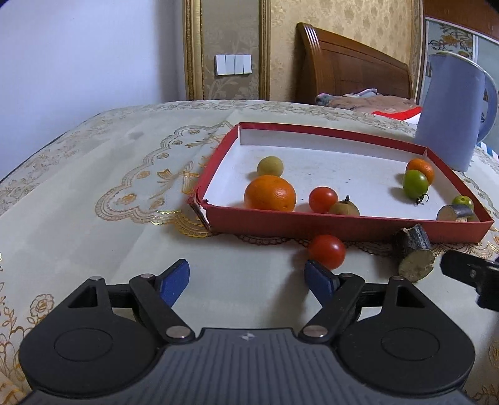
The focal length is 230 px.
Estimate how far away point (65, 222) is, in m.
0.20
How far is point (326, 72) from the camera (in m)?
1.07
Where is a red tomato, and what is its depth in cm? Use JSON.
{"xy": [323, 199], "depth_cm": 19.8}
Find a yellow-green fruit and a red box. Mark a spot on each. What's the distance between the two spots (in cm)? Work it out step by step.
Yellow-green fruit: pixel (270, 166), depth ≈ 24.7 cm
Red box: pixel (343, 225), depth ≈ 16.6 cm
Offset in the image plane ≈ 7.5 cm
Depth offset = 24.7 - 16.6 = 8.1 cm
Total distance = √(offset in the image plane² + depth offset²) = √(7.5² + 8.1²) = 11.0 cm
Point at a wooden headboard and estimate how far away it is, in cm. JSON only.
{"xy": [346, 69], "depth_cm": 117.4}
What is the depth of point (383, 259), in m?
0.17
